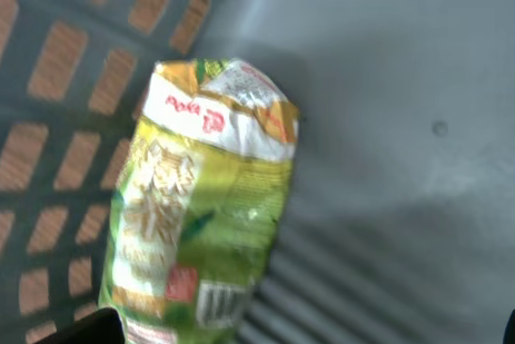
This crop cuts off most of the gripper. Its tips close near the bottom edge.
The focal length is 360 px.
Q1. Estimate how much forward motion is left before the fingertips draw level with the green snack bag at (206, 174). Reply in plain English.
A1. The forward offset of the green snack bag at (206, 174) from the gripper's fingertips along the gripper's axis is 7.1 centimeters.

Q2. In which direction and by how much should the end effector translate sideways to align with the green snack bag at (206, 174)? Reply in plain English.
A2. I need to move sideways to line up with the green snack bag at (206, 174), and the move is 4.2 centimeters left.

